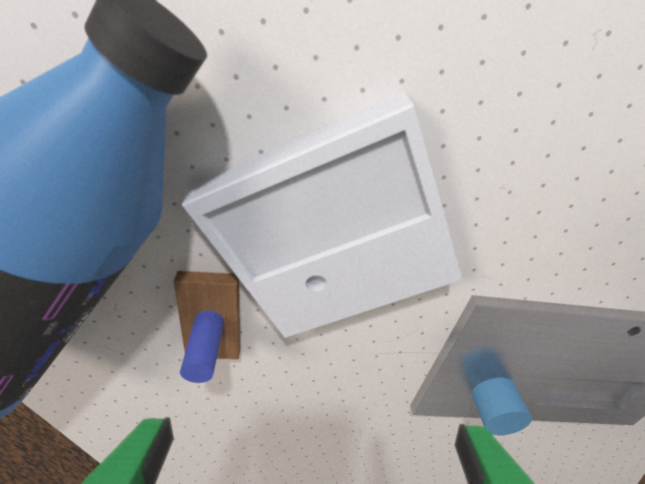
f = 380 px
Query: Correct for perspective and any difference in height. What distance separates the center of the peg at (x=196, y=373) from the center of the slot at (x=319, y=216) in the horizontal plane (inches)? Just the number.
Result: 4
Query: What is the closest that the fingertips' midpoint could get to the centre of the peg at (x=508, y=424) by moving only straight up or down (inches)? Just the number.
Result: 8
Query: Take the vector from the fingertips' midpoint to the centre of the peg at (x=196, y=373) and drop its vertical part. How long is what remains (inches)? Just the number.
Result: 4
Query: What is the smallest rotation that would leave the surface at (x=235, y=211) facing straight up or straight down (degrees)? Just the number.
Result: 0
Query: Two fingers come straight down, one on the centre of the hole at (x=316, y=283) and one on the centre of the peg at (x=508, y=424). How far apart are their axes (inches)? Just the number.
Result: 7
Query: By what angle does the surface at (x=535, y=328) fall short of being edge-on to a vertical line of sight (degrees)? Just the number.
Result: 90
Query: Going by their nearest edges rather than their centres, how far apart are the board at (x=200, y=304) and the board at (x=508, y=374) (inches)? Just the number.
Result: 5
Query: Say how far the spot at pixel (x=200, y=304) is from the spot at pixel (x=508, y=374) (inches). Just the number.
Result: 8
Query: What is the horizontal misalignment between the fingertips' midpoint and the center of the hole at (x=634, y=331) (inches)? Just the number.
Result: 9
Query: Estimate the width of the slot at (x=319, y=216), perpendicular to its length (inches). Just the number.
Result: 2
